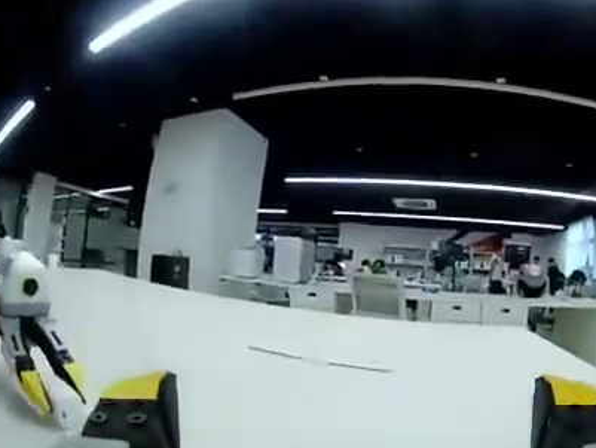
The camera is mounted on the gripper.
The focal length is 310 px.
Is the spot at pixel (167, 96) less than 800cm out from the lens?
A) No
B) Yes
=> B
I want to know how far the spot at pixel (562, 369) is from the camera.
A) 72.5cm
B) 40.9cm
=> B
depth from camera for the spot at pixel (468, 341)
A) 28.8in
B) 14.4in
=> A
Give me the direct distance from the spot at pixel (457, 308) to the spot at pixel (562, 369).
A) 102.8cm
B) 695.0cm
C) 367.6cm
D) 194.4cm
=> D
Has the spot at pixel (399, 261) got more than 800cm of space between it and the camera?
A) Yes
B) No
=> B
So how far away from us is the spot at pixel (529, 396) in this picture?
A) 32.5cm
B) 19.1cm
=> A
